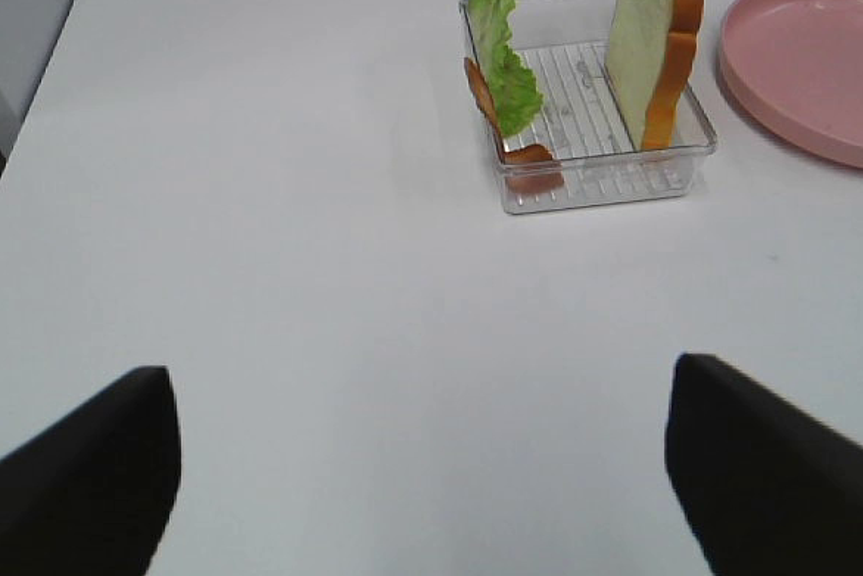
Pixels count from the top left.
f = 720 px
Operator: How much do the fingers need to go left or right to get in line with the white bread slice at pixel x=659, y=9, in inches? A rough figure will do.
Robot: Should be 6 inches to the right.
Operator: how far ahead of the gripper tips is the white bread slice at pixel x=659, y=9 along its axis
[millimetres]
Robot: 350 millimetres ahead.
